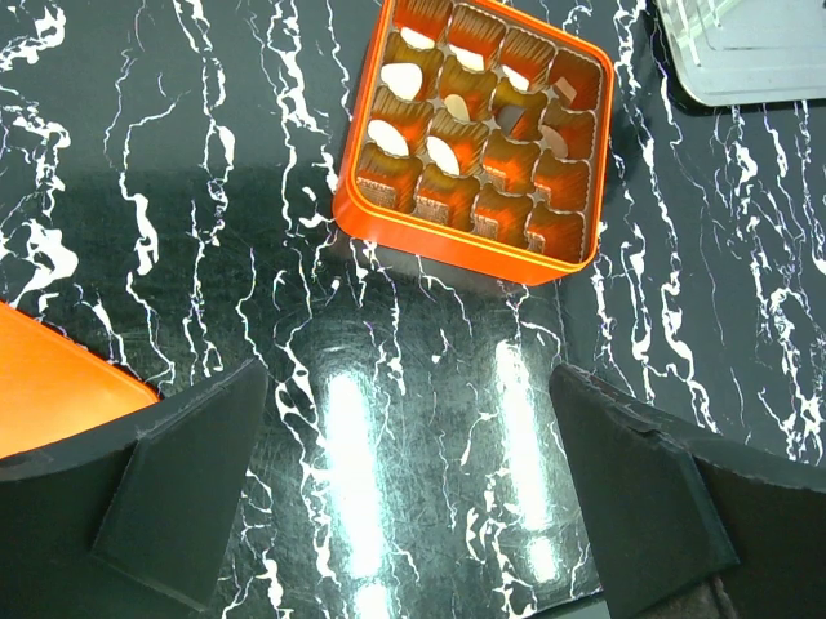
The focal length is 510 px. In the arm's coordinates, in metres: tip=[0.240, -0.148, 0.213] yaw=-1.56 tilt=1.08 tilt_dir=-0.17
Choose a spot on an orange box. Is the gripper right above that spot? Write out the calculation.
Orange box: pixel (500, 212)
Spot straight below the gripper: (314, 394)
Offset right in the picture ≈ 0.128 m
Offset up in the picture ≈ 0.138 m
Picture right, in the arm's axes = (cos(yaw), sin(yaw)) = (cos(-1.56), sin(-1.56)) = (0.011, -1.000)
Picture up, in the arm's axes = (-sin(yaw), cos(yaw)) = (1.000, 0.011)
Move = offset right × picture right + offset up × picture up = 0.128 × (0.011, -1.000) + 0.138 × (1.000, 0.011) = (0.139, -0.126) m
New position = tip + move = (0.240, -0.148) + (0.139, -0.126) = (0.379, -0.274) m
Length of the move = √(0.139² + (-0.126)²) = 0.188 m
Lined up (within 0.02 m)? 0.188 ≥ 0.02, so no
